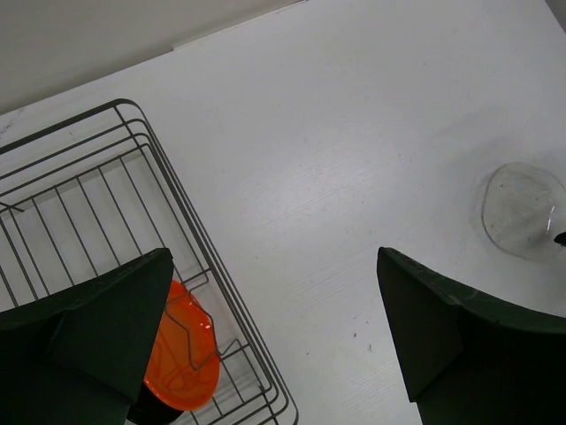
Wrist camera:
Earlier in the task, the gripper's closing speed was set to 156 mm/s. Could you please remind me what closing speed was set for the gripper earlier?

156 mm/s

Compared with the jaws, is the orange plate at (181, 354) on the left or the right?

left

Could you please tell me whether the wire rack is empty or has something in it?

It has something in it.

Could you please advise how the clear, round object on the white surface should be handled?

Grip it gently by its edge, as it may be breakable.

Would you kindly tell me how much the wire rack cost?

I can't tell from the photo.

